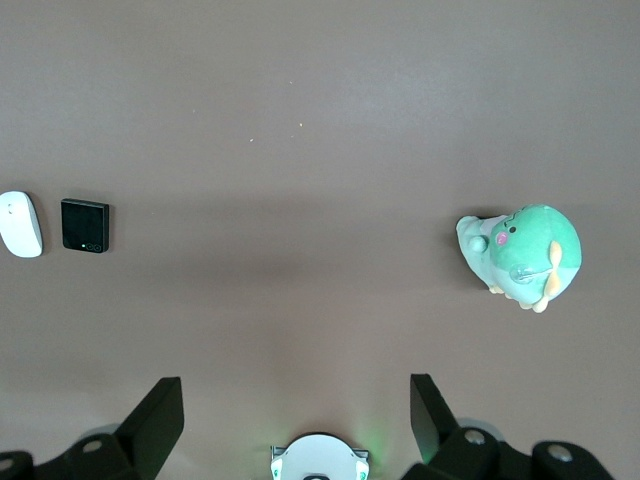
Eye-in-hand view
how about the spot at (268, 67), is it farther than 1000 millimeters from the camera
No.
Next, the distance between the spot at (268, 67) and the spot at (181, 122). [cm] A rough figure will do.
16 centimeters.
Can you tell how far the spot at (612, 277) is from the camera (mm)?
633 millimeters.
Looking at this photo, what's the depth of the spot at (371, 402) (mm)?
716 millimeters.
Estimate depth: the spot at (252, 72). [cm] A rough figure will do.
58 centimeters.
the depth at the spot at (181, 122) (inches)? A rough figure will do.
24 inches.
